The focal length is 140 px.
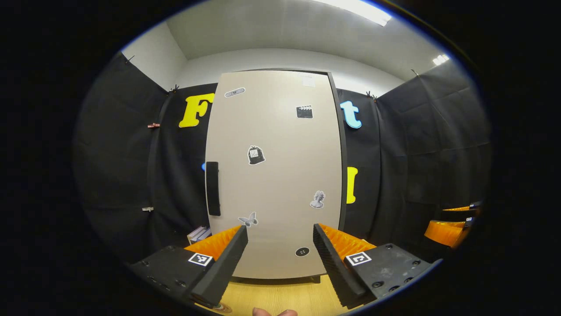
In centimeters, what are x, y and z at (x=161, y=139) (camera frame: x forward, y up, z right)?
(77.4, 17.9, -89.1)

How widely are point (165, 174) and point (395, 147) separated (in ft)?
5.37

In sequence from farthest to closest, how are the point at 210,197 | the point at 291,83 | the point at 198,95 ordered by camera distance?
the point at 198,95, the point at 291,83, the point at 210,197

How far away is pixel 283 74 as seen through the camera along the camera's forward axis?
0.38 meters

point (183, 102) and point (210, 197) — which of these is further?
point (183, 102)

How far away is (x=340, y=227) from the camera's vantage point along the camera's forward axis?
0.32m

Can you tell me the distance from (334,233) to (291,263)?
34.5 centimetres

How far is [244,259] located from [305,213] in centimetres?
26.1

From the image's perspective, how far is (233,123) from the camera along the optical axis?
370 millimetres

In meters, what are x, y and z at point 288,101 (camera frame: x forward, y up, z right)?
(0.367, 0.189, 0.025)

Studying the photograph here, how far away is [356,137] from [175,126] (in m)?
1.31

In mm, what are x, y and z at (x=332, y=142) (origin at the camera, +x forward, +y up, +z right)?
(345, 53, 139)

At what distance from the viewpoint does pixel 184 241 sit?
0.73 metres

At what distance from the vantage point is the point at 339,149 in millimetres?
342

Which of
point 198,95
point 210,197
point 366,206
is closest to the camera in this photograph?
point 210,197

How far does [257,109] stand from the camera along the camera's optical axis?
37.0 centimetres

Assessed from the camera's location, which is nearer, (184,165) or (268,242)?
(268,242)

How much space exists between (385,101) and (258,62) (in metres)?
1.16

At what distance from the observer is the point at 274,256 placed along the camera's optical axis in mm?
324

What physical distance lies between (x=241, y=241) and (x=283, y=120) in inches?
12.93

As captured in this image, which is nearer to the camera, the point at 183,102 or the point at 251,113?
the point at 251,113

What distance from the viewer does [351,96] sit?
2.969 ft

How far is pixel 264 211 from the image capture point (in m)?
0.34
